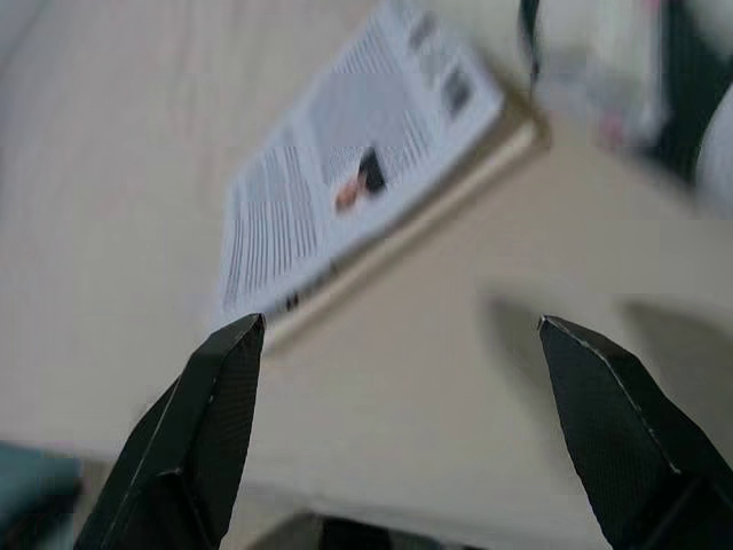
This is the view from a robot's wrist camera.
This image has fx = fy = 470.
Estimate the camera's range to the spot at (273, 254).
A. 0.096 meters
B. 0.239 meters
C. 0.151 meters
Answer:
B
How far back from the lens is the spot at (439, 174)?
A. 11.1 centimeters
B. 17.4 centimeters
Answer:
B
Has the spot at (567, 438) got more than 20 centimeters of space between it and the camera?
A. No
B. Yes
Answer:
A
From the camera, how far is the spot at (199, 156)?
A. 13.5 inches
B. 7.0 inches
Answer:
A
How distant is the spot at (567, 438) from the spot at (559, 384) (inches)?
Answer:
0.4 inches
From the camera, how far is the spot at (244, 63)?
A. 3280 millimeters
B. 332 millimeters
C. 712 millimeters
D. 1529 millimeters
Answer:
B
